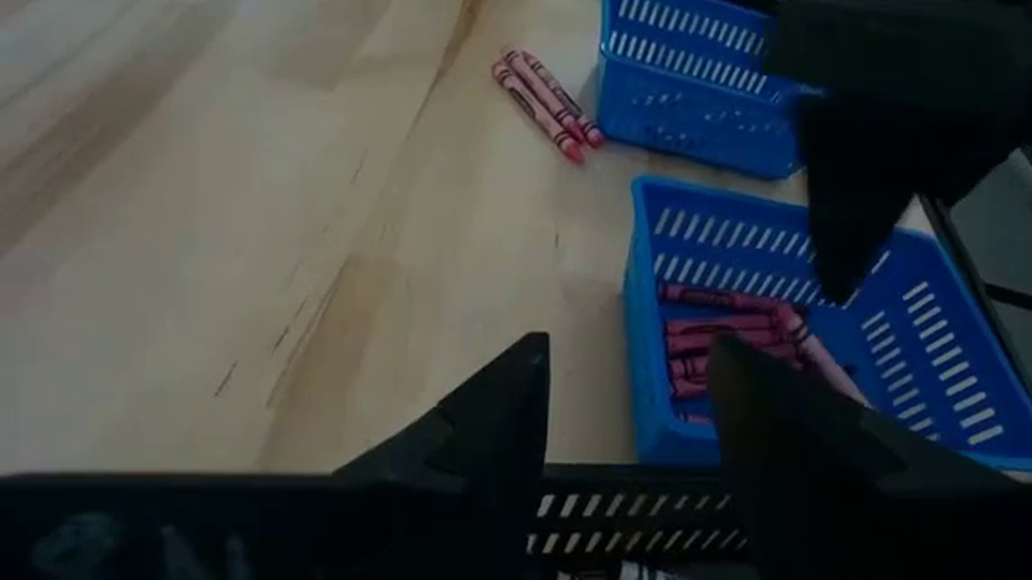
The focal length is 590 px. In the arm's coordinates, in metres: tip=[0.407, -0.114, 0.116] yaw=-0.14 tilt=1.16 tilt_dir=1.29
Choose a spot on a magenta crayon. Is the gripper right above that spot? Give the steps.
Magenta crayon: pixel (566, 145)
Going straight down, the gripper lands at: (510, 565)
Gap right in the image ≈ 0.011 m
Gap up in the image ≈ 0.218 m
Image right, in the arm's axes = (cos(yaw), sin(yaw)) = (cos(-0.14), sin(-0.14)) = (0.990, -0.140)
Image up, in the arm's axes = (-sin(yaw), cos(yaw)) = (0.140, 0.990)
Move = gap right × image right + gap up × image up = 0.011 × (0.990, -0.140) + 0.218 × (0.140, 0.990) = (0.041, 0.214) m
New position = tip + move = (0.407, -0.114) + (0.041, 0.214) = (0.448, 0.100) m
Distance to move = √(0.041² + 0.214²) = 0.218 m
Lined up (within 0.02 m)? 0.218 ≥ 0.02, so no
